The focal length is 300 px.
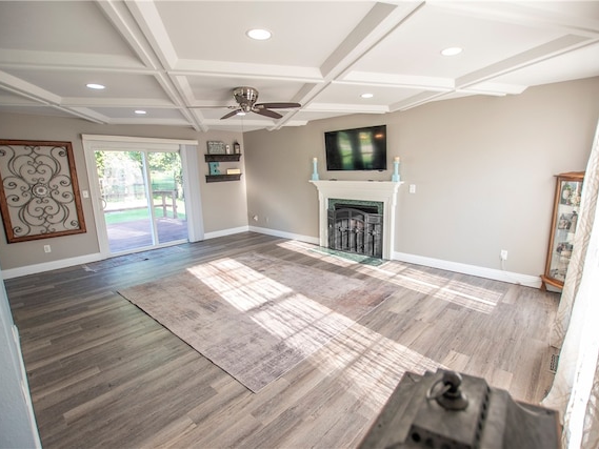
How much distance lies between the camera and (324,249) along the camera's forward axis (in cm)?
556

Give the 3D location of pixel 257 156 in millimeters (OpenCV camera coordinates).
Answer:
(-944, -1562, 6794)

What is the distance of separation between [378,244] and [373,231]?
23cm

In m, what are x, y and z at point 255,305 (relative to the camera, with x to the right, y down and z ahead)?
(-0.49, 0.92, 3.38)

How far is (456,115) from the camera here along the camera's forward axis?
12.5 ft

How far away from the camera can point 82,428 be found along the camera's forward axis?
73.9 inches

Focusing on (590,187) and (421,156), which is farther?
(421,156)

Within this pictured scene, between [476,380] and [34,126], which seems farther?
[34,126]

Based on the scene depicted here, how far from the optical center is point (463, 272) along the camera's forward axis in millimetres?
4060

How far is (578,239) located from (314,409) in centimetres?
236

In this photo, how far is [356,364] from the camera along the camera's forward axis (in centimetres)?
231

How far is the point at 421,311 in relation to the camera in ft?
10.0

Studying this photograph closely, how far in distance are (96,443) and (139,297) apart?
2138 mm

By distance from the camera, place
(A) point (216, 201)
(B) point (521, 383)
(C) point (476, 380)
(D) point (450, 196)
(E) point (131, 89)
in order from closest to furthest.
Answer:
(C) point (476, 380) < (B) point (521, 383) < (E) point (131, 89) < (D) point (450, 196) < (A) point (216, 201)

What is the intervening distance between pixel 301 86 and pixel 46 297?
13.2 feet

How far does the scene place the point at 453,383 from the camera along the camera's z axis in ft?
1.92

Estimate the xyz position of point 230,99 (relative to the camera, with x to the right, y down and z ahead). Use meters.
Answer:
(-0.86, -1.56, 3.73)

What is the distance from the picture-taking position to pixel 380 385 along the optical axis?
2081 mm

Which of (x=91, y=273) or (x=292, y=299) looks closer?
(x=292, y=299)

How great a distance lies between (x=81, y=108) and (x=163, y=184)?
7.03 feet

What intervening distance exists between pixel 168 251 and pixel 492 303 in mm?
5289

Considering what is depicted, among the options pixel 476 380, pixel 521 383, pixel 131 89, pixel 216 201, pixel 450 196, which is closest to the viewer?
pixel 476 380

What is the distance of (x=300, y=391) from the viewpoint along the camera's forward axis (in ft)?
6.81
